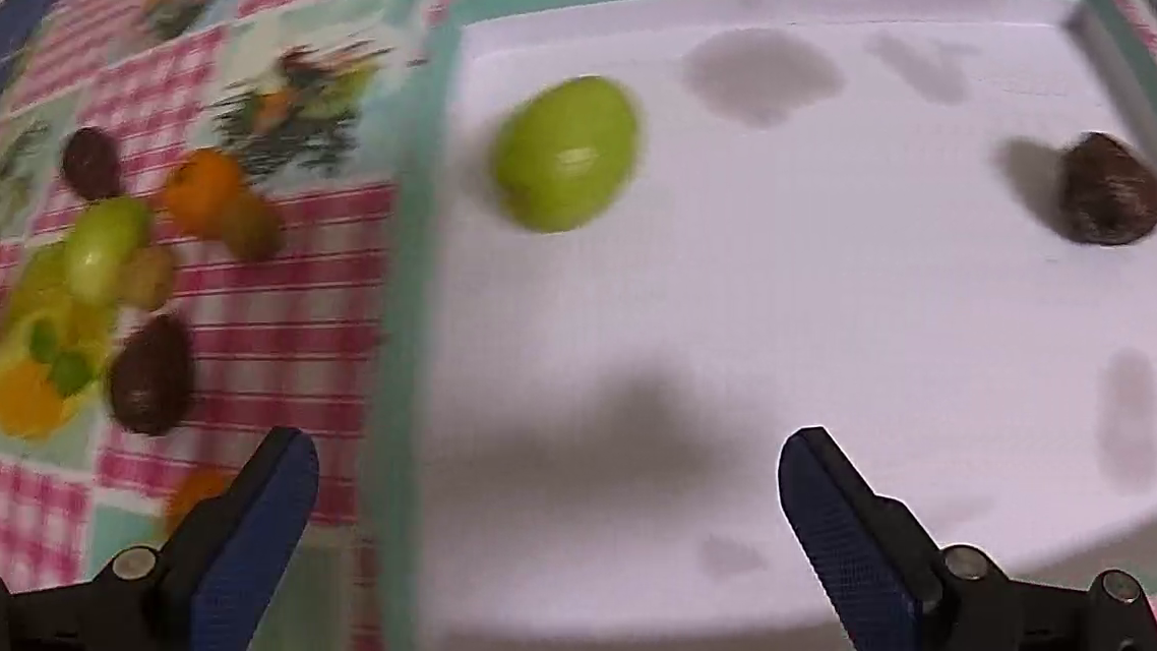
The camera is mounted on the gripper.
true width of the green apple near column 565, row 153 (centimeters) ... 5.1
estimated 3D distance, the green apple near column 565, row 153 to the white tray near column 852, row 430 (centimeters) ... 11.0
